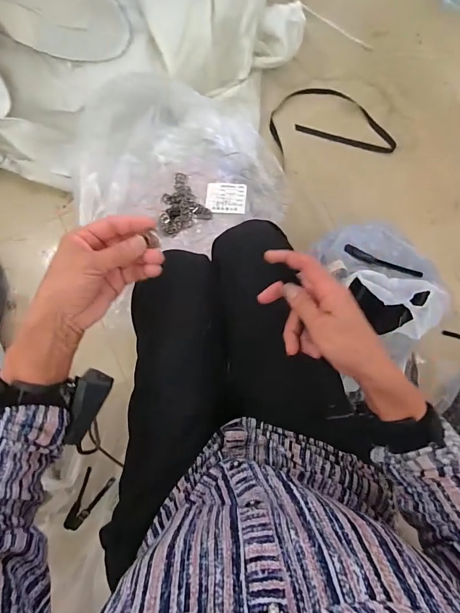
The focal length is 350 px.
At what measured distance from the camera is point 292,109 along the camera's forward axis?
0.895m

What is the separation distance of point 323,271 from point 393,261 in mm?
410

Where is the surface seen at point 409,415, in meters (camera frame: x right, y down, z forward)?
(0.157, 0.095, 0.305)

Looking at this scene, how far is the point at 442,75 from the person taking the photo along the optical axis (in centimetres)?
88.8

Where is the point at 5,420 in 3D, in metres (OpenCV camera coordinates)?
(-0.187, 0.095, 0.289)

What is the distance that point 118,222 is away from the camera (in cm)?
33.1

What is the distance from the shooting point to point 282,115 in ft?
2.909

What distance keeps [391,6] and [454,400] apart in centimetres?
98.5

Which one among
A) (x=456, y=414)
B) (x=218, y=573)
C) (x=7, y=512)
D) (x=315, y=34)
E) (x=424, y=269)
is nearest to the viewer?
(x=218, y=573)

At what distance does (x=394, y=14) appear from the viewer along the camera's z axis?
912 millimetres

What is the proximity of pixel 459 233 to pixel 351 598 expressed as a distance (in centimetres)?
88.8

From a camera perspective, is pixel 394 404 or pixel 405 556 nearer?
pixel 405 556

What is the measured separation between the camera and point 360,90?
86.2 cm

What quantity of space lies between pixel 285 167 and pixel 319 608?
0.854 metres

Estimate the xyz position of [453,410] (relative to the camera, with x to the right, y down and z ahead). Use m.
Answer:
(0.488, 0.228, 0.762)

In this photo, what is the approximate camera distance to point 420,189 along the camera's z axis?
0.870 meters

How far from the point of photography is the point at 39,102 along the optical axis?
754mm

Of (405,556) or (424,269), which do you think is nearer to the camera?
(405,556)

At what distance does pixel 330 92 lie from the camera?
887 millimetres

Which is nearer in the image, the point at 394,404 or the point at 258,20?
the point at 394,404

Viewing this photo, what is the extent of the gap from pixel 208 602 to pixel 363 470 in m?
0.273

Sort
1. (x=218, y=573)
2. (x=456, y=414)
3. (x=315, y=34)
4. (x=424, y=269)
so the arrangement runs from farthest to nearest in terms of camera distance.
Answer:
1. (x=315, y=34)
2. (x=456, y=414)
3. (x=424, y=269)
4. (x=218, y=573)

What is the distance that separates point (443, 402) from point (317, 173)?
0.601 metres
